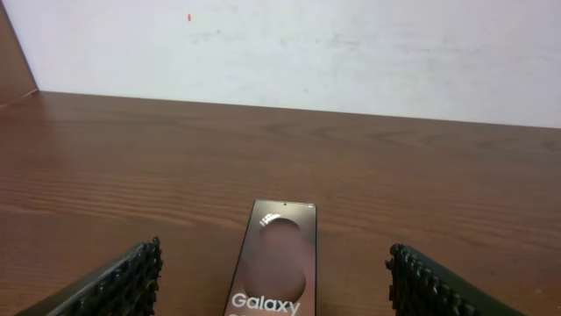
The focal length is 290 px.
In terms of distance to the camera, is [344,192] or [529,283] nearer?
[529,283]

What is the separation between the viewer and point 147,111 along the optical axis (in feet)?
1.834

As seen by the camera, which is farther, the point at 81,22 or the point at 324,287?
the point at 81,22

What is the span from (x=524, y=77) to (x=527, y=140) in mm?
130

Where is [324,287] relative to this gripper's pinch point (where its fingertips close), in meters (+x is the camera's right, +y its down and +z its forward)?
(0.040, 0.086, 0.169)

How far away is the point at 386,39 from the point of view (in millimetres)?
537

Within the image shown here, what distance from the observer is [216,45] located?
55.2 cm

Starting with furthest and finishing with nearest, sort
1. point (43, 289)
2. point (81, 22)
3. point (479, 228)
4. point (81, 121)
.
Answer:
point (81, 22) → point (81, 121) → point (479, 228) → point (43, 289)

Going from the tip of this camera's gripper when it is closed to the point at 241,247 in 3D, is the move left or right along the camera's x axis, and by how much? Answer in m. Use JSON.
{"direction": "left", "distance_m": 0.041}

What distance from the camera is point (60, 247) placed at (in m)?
0.282

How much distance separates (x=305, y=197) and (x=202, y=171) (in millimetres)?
151

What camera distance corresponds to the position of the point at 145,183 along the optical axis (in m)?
0.373

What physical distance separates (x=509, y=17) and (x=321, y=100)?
37.0cm

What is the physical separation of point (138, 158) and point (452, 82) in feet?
1.987

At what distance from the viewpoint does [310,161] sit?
445mm

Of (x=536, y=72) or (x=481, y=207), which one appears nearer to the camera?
(x=481, y=207)

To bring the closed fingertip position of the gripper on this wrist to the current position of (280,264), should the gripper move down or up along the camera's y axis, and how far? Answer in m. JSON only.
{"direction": "down", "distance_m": 0.069}

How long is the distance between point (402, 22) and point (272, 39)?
244mm

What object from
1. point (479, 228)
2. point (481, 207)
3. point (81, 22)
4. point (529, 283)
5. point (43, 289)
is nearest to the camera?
point (43, 289)

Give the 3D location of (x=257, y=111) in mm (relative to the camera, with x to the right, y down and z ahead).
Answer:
(-53, -96, 588)

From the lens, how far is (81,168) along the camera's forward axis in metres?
0.389

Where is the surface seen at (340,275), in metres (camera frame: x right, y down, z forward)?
(0.056, 0.114, 0.277)

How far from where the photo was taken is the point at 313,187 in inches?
15.35

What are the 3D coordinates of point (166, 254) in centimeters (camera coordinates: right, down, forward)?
(-11.6, 9.6, 28.3)

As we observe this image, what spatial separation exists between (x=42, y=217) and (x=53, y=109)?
0.330 m

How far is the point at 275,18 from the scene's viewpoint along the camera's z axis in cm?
52.4

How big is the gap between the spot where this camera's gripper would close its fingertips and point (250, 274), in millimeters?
185
